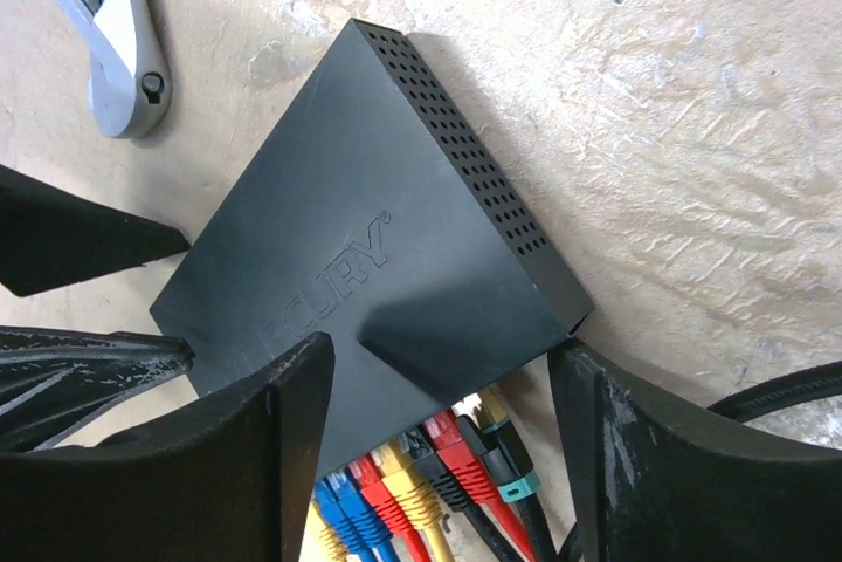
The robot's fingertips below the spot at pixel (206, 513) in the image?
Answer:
no
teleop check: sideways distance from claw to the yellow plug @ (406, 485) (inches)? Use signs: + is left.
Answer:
0.4
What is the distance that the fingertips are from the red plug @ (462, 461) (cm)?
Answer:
2.8
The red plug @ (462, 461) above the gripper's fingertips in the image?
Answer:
no
